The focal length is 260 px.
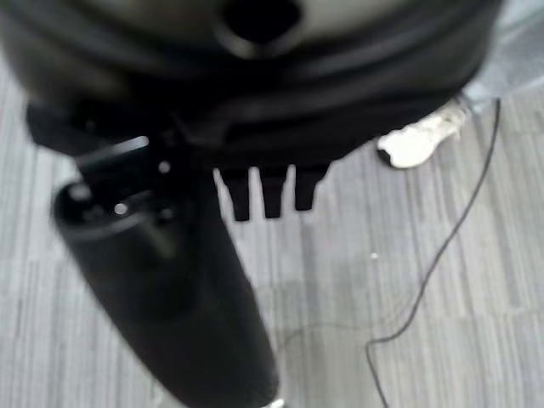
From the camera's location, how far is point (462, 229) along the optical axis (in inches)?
25.18

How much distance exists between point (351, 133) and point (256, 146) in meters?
0.022

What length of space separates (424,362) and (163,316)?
71.3 centimetres

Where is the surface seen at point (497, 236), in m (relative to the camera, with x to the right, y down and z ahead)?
(0.565, 0.060, 0.639)

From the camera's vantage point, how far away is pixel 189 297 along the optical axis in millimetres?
68

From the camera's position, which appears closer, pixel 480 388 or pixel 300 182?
pixel 300 182

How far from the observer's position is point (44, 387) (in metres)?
0.546

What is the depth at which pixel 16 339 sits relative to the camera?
56.1 centimetres

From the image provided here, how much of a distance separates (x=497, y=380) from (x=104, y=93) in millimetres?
868

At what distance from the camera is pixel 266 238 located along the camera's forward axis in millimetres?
621

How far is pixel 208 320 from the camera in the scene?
7.3 centimetres

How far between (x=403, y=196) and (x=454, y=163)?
0.545 ft

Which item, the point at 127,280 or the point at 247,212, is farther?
the point at 247,212

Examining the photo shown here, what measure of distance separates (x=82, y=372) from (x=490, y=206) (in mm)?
1034

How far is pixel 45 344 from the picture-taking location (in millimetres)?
561

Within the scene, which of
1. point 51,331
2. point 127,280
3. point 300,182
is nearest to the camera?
point 127,280

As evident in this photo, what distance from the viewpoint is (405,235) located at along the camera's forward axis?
2.077 feet

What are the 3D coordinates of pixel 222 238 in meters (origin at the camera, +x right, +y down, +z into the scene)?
(-0.014, 0.007, 0.074)

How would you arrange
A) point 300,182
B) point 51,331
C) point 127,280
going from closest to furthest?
point 127,280 < point 300,182 < point 51,331

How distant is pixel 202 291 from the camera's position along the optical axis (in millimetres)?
69

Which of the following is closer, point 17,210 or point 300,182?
point 300,182

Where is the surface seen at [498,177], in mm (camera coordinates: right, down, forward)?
(589, -92, 663)

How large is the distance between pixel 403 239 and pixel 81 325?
77.2cm
